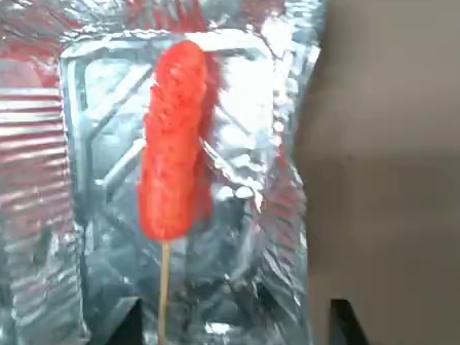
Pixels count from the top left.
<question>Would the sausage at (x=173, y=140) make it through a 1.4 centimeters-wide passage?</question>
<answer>no</answer>
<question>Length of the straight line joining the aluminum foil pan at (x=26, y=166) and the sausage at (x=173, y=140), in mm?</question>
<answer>72 millimeters</answer>
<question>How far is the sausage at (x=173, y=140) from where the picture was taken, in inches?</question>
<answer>7 inches</answer>
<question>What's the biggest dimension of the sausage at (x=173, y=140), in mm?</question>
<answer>98 millimeters</answer>
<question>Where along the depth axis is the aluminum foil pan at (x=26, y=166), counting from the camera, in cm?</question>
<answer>19 centimeters</answer>
